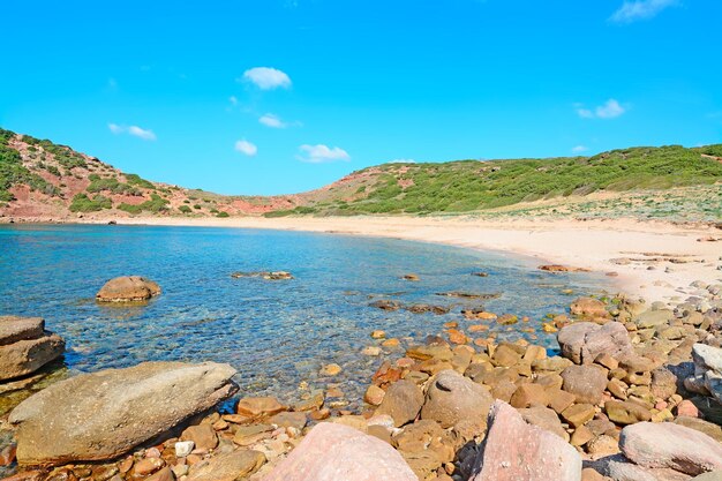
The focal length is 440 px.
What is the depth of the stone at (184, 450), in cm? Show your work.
Edges: (174, 447), (194, 447)
Actual size ≈ 26.9 cm
Apparent size = 194 - 174 = 20 px
Distance = focal length × actual size / apparent size = 440 × 26.9 / 20 = 591.8 cm
